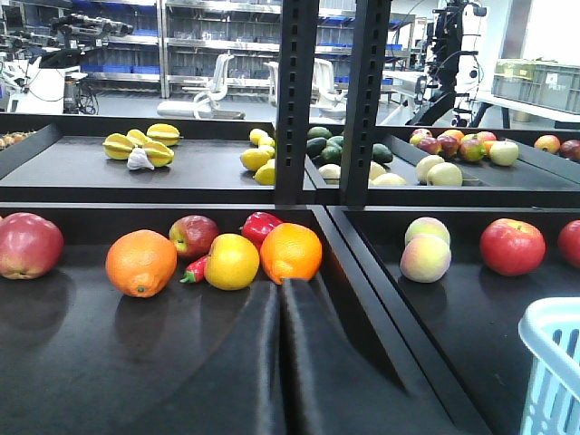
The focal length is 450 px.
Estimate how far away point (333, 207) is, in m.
0.817
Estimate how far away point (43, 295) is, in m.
0.623
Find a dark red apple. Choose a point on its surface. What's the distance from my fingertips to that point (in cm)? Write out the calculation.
Where the fingertips would meet: at (281, 310), depth ≈ 12.0 cm
Dark red apple: at (31, 240), depth ≈ 63.2 cm
Forward = object depth - fingertip depth = 63.2 - 12.0 = 51.2 cm
Right of the fingertips ≈ -34.8 cm
Down from the fingertips ≈ 2.9 cm
Straight-line distance = √(forward² + right² + down²) = √(51.2² + (-34.8)² + 2.9²) = 62.0 cm
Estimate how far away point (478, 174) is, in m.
1.321
